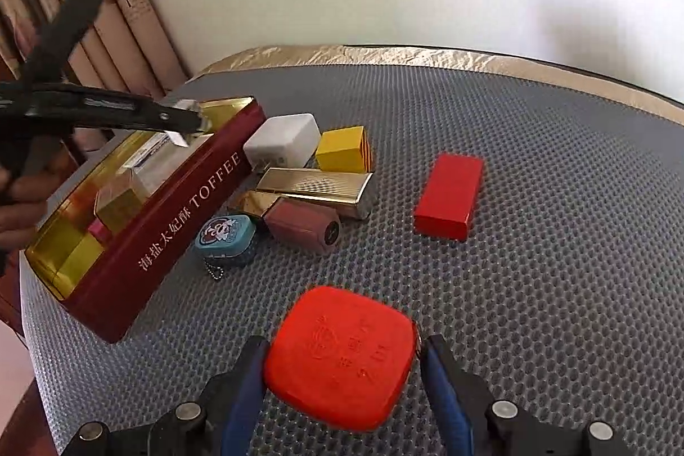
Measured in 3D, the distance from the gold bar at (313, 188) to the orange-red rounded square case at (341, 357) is 14.0 cm.
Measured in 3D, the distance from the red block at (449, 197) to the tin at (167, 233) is 19.1 cm.
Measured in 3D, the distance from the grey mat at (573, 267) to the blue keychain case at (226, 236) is 20.8 cm.
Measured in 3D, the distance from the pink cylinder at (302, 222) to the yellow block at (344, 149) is 5.9 cm.
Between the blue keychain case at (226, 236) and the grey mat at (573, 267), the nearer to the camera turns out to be the grey mat.
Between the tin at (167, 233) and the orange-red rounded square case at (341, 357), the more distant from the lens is the tin.
